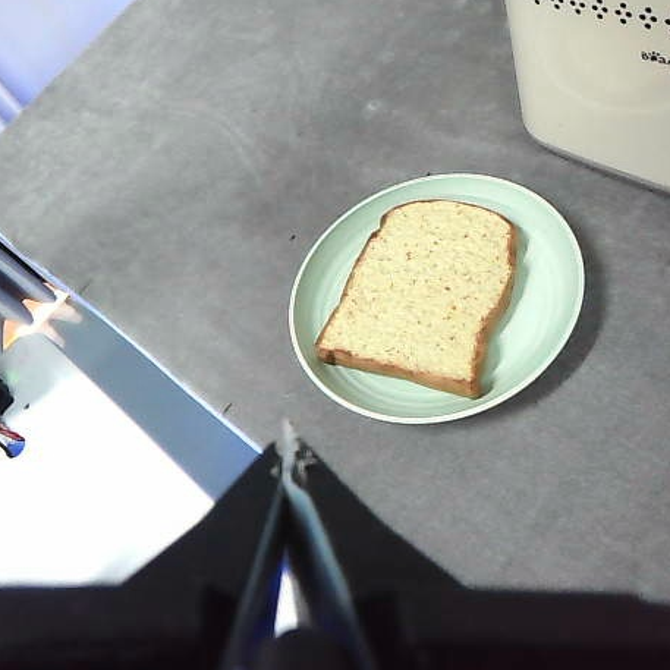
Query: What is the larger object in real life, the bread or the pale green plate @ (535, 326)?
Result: the pale green plate
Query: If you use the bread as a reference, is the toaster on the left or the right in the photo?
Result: right
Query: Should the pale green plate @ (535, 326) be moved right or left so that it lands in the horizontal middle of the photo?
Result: left
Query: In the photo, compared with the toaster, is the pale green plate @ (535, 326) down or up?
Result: down
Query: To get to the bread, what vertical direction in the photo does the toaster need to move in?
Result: down
